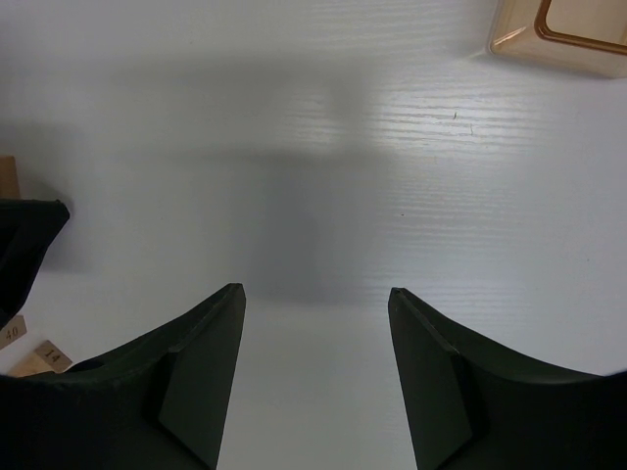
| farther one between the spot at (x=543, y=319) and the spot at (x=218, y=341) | The spot at (x=543, y=319) |
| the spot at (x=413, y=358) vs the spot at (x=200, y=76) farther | The spot at (x=200, y=76) |
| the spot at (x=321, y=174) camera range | 23.0cm |
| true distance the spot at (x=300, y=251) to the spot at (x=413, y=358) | 14.6cm |
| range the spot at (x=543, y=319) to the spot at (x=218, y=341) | 22.2cm |
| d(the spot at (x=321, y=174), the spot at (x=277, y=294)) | 8.4cm |
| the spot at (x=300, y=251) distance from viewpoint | 24.5cm |
